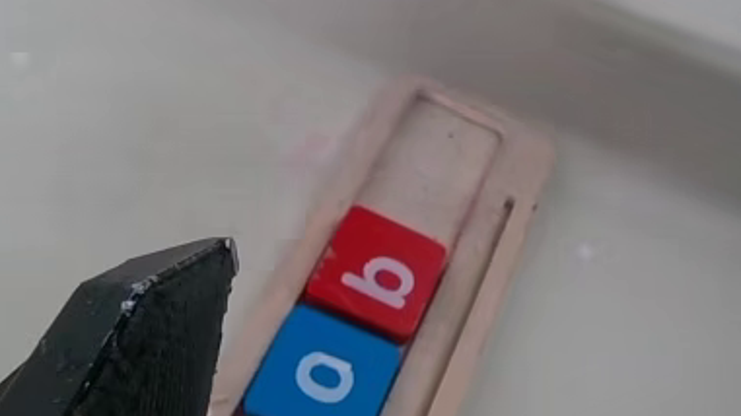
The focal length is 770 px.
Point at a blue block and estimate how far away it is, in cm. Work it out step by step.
Location: (323, 381)
Endpoints: (266, 355), (381, 407)
Size in pixels = √((381 - 266)² + (407 - 355)²) = 126 px
True size ≈ 3.2 cm
Depth = focal length · true size / size in pixels = 770 · 3.2 / 126 = 19.6 cm
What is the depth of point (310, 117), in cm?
24.3
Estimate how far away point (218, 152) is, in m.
0.229
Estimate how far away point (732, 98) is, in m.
0.293
